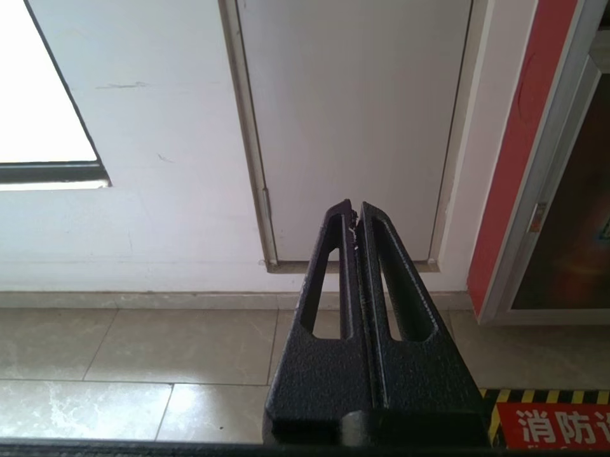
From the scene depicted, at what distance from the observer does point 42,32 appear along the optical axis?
0.976 metres

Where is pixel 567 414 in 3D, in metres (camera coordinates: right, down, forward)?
(0.747, 0.527, 1.135)

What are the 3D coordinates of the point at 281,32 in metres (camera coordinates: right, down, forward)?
(-0.051, -0.444, 0.945)

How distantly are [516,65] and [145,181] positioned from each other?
3.314 ft

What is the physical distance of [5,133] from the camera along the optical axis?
1.251 meters

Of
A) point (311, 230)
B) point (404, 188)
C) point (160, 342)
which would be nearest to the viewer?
point (404, 188)

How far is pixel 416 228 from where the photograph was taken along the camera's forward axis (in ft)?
4.229

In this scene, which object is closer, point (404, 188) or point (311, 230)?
point (404, 188)

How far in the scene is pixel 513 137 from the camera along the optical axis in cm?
95.4

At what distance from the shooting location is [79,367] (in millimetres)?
1433

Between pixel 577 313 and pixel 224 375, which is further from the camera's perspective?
pixel 224 375

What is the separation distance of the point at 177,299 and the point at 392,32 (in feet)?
3.776

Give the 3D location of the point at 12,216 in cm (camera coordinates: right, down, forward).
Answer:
(-94.9, -3.8, 138.4)

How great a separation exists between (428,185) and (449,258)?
0.916 ft

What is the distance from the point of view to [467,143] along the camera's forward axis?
1.040 meters

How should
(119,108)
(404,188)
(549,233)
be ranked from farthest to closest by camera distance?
(404,188)
(119,108)
(549,233)

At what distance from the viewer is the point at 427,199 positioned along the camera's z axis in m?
1.211

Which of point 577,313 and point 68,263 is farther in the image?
point 68,263

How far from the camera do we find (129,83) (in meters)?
1.034

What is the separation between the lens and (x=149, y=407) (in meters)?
1.292

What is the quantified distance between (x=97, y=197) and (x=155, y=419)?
27.51 inches

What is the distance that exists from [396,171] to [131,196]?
78.7 cm

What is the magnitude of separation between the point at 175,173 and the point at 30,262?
0.757 meters
